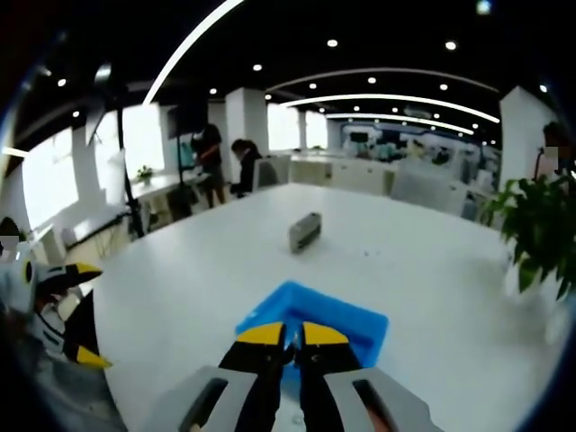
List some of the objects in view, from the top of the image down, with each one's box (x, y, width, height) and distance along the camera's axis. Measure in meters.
1. green potted plant: [137, 166, 16, 18], 2.226 m
2. white desk: [131, 170, 77, 30], 1.861 m
3. gray rectangular box: [288, 212, 34, 41], 0.452 m
4. blue plastic tray: [236, 281, 153, 100], 0.300 m

